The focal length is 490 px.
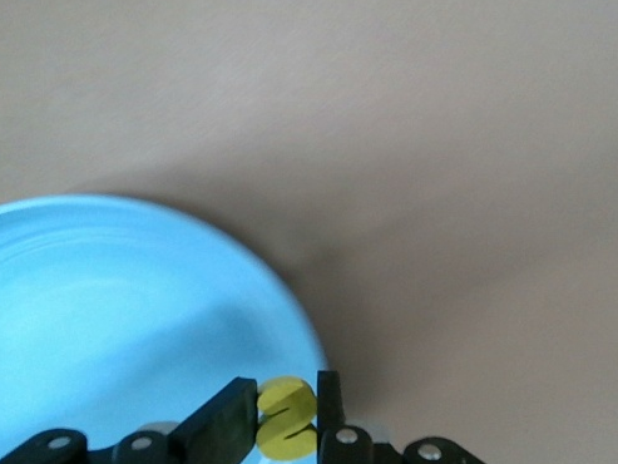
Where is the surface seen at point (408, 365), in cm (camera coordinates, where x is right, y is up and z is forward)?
(4.9, -6.5, 24.0)

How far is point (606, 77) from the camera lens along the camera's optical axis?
0.23m

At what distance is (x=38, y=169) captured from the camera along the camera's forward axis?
20.2 centimetres

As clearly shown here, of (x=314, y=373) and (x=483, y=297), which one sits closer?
(x=314, y=373)

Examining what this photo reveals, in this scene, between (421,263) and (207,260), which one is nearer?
(207,260)

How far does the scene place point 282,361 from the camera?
0.709 ft

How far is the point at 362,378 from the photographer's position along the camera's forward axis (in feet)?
0.78

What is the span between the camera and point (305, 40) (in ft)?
0.68

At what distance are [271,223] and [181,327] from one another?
60 millimetres

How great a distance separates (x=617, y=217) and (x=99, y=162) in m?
0.25

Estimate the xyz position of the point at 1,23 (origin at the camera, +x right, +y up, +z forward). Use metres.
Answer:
(-0.123, 0.084, 0.191)

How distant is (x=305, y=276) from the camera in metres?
0.23

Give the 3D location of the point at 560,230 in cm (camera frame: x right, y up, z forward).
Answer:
(12.5, 0.1, 23.9)

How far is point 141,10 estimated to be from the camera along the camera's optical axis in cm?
19.7

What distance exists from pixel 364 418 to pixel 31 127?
0.20m

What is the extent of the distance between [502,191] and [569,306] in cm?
7.2

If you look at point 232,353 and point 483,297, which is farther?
point 483,297

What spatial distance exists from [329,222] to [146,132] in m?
0.09

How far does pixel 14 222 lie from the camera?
0.623ft

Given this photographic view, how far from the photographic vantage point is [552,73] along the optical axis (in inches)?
8.86

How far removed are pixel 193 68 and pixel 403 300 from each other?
14.2 centimetres
